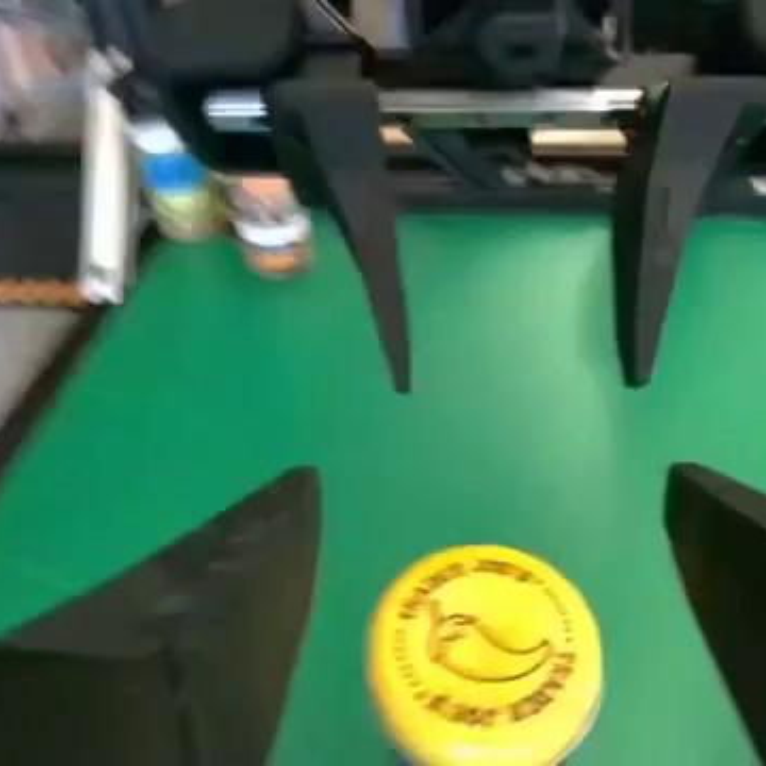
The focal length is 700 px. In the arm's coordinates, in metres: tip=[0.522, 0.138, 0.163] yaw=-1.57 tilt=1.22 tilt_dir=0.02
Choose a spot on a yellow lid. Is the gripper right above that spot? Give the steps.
Yellow lid: at (484, 637)
Going straight down, the gripper lands at: (487, 651)
Gap right in the image ≈ 0.000 m
Gap up in the image ≈ 0.003 m
Image right, in the arm's axes = (cos(yaw), sin(yaw)) = (cos(-1.57), sin(-1.57)) = (0.001, -1.000)
Image up, in the arm's axes = (-sin(yaw), cos(yaw)) = (1.000, 0.001)
Move = gap right × image right + gap up × image up = 0.000 × (0.001, -1.000) + 0.003 × (1.000, 0.001) = (0.003, 0.000) m
New position = tip + move = (0.522, 0.138) + (0.003, 0.000) = (0.525, 0.138) m
Distance to move = √(0.003² + 0.000²) = 0.003 m
Lined up (within 0.02 m)? 0.003 < 0.02, so yes
